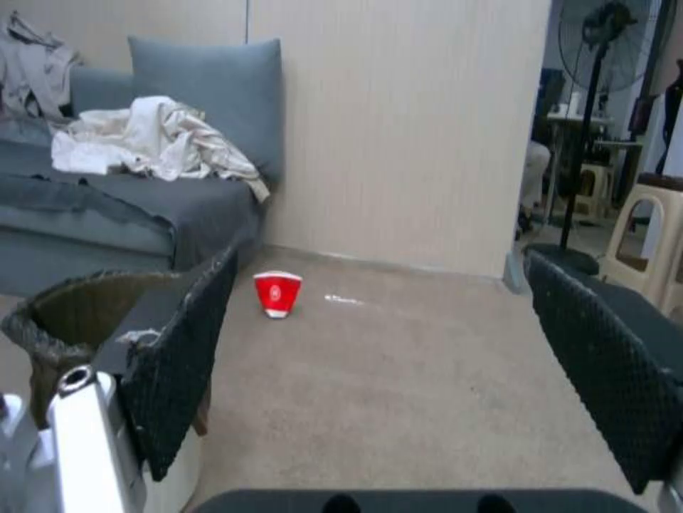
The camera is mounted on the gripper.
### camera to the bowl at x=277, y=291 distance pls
It's 1.088 m away.

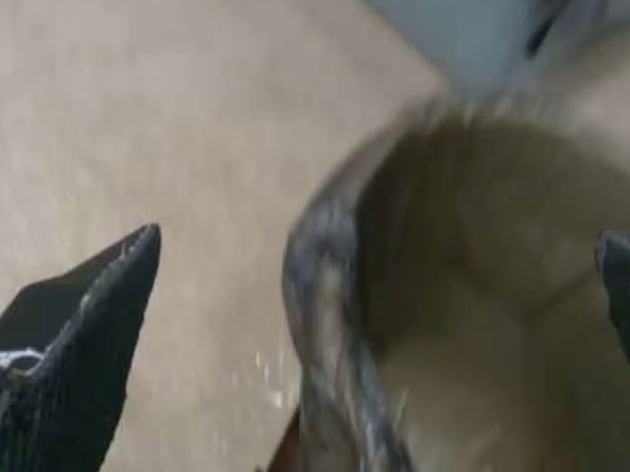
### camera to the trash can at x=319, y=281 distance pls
It's 0.204 m away.

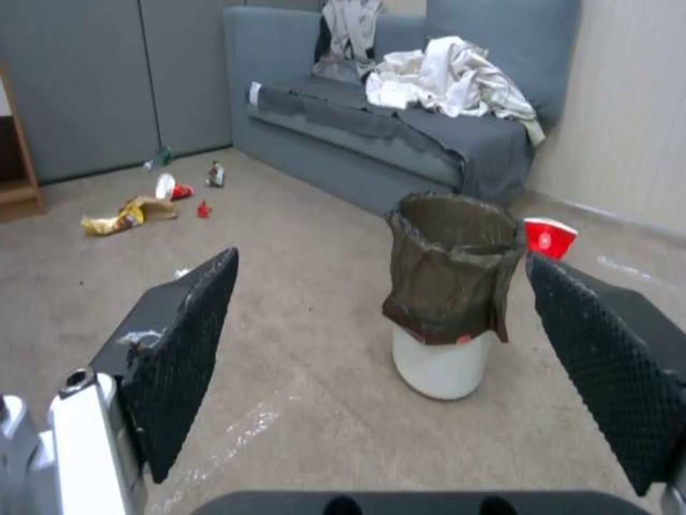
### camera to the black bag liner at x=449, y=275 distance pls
It's 0.555 m away.

